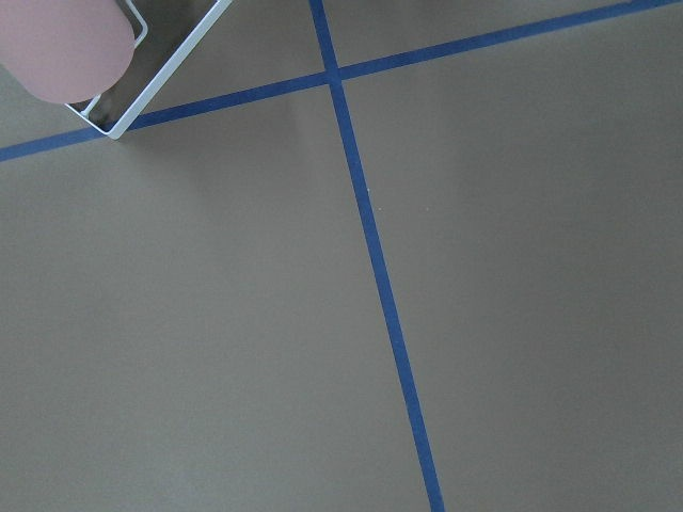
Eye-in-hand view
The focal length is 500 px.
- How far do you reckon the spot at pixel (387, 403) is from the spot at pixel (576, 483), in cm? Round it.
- about 15 cm
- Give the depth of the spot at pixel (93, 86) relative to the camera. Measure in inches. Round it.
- about 12 in
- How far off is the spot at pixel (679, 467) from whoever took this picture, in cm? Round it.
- about 37 cm
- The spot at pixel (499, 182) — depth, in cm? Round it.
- about 37 cm
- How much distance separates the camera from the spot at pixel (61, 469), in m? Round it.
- about 0.36 m
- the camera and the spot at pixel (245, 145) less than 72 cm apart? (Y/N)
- Y
